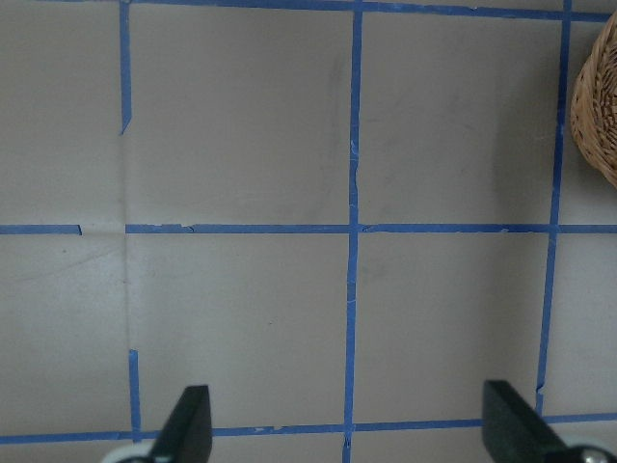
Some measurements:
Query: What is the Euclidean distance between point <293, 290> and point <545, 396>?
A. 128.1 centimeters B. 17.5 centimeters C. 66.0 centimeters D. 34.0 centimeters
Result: D
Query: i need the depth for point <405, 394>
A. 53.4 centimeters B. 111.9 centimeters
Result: A
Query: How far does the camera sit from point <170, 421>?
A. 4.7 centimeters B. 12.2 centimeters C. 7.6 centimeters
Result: B
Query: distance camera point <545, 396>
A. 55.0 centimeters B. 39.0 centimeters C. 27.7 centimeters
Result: A
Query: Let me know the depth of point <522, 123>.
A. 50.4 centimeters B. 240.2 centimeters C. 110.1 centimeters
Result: A
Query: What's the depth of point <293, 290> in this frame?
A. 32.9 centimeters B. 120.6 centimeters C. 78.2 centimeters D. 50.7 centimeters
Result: D
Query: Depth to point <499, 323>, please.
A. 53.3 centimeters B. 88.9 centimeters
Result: A
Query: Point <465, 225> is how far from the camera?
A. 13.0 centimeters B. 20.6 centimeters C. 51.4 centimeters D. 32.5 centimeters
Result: C
